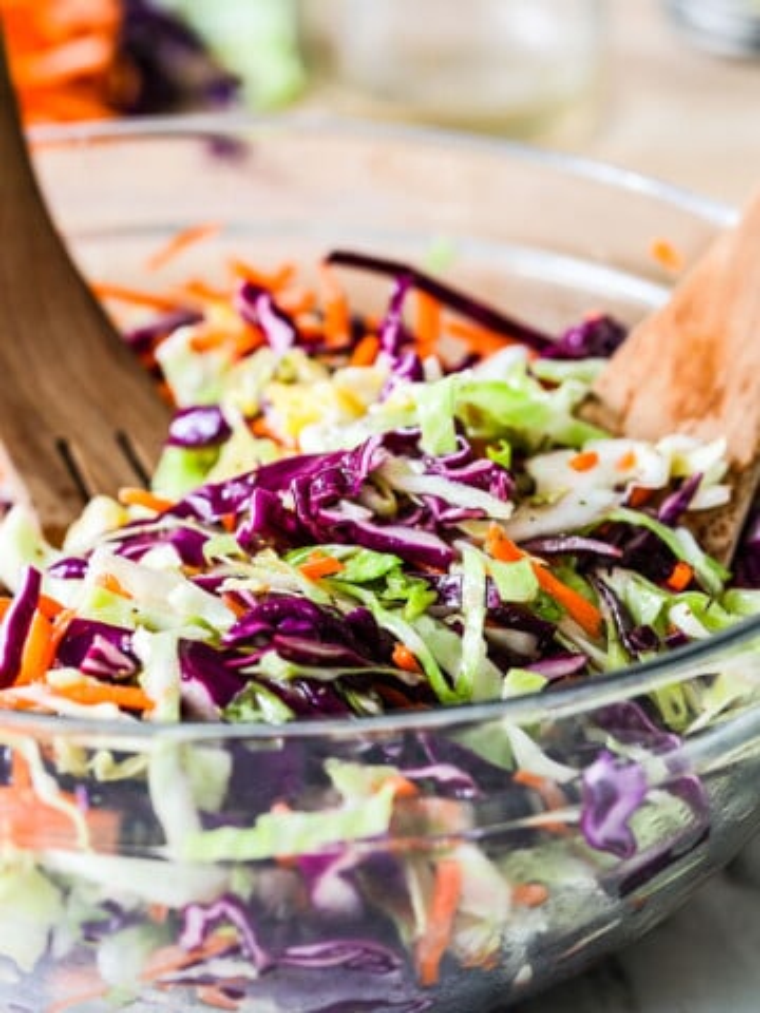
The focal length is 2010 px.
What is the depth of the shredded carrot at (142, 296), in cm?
79.5
